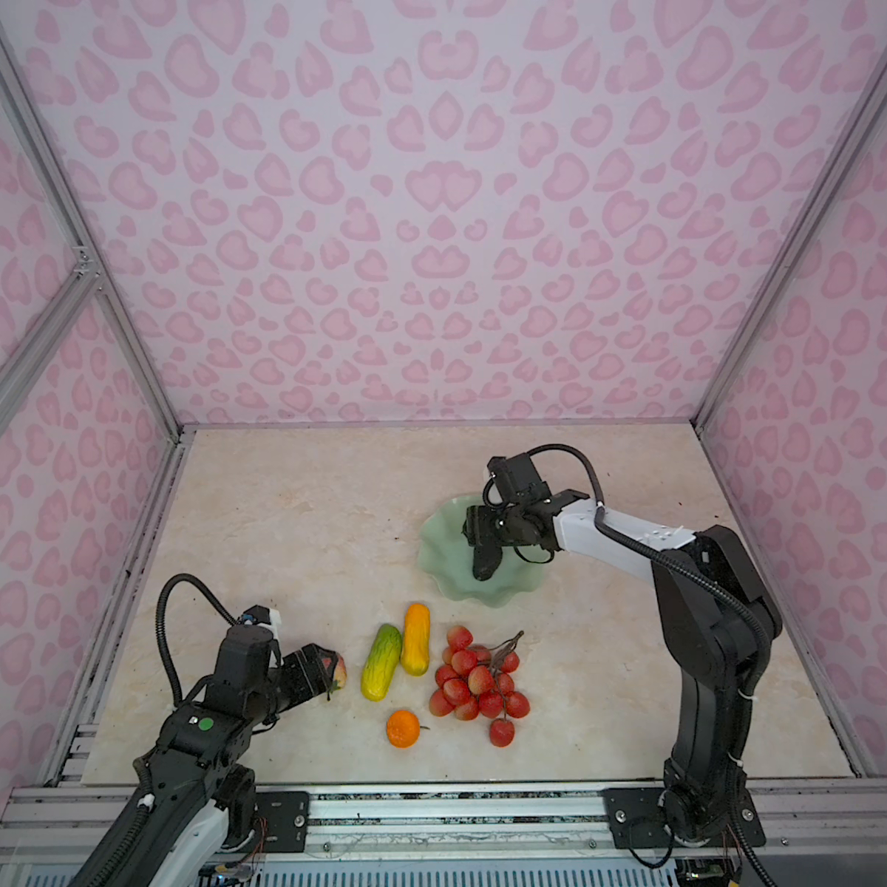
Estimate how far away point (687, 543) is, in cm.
55.9
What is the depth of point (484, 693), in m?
0.807
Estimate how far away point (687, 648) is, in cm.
54.2
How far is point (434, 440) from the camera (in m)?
1.217
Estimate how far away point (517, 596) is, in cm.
96.6
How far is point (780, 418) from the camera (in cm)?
103.0
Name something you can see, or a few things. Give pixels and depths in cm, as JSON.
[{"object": "aluminium base rail", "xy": [874, 826], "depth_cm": 74.0}]
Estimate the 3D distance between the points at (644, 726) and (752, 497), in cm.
55.3
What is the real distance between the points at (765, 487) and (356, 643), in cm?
83.8
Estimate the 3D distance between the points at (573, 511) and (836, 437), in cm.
53.7
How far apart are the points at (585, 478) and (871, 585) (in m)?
0.481
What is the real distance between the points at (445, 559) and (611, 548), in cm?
41.6
